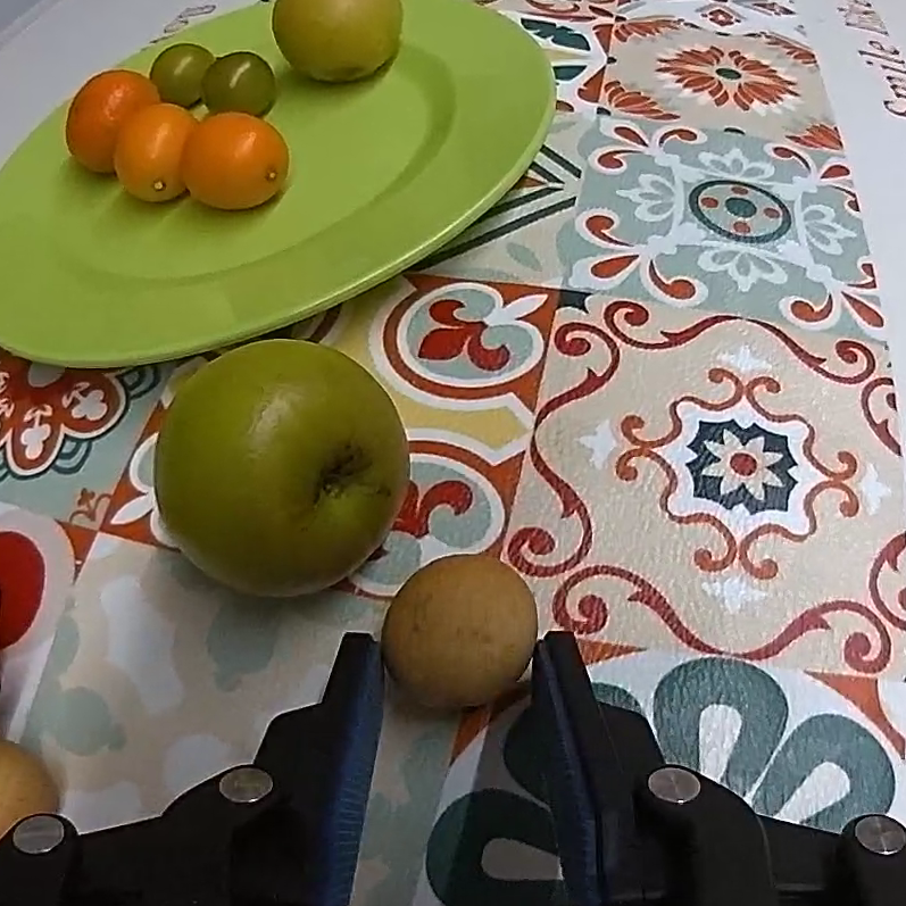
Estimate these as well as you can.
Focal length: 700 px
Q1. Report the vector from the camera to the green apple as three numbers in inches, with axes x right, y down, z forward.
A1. (-1.1, 0.0, 4.5)

